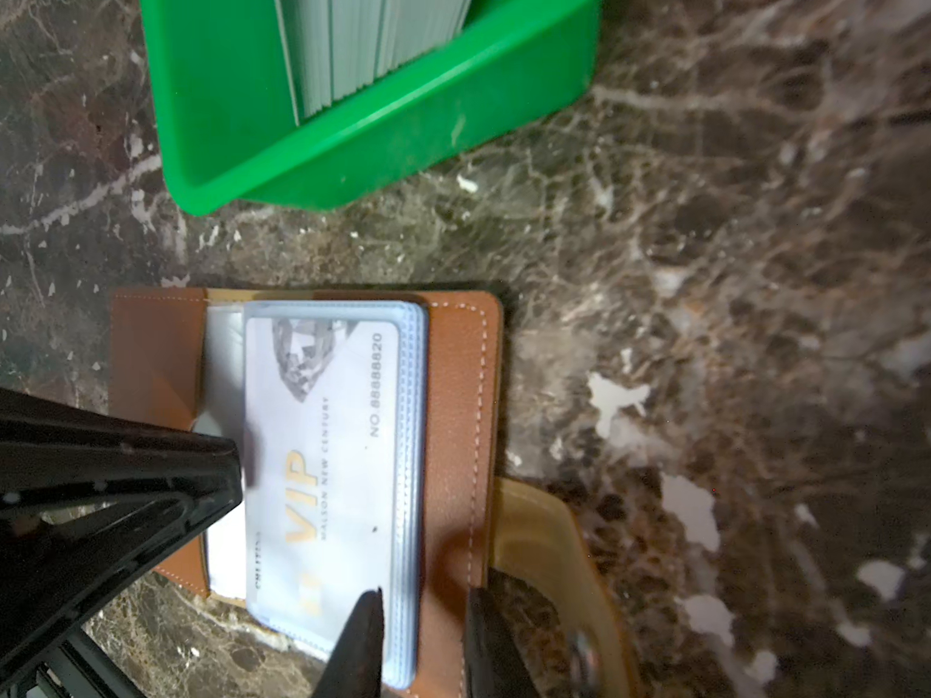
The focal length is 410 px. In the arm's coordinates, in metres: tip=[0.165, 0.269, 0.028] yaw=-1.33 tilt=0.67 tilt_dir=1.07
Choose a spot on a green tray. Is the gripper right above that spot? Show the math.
Green tray: at (232, 126)
Spot straight below the gripper: (437, 590)
Error right in the image ≈ -0.044 m
Error up in the image ≈ 0.109 m
Image right, in the arm's axes = (cos(yaw), sin(yaw)) = (cos(-1.33), sin(-1.33)) = (0.238, -0.971)
Image up, in the arm's axes = (-sin(yaw), cos(yaw)) = (0.971, 0.238)
Move = error right × image right + error up × image up = -0.044 × (0.238, -0.971) + 0.109 × (0.971, 0.238) = (0.095, 0.069) m
Target = tip + move = (0.165, 0.269) + (0.095, 0.069) = (0.260, 0.338) m
Distance to move = √(0.095² + 0.069²) = 0.117 m
Lined up (within 0.02 m)? 0.117 ≥ 0.02, so no
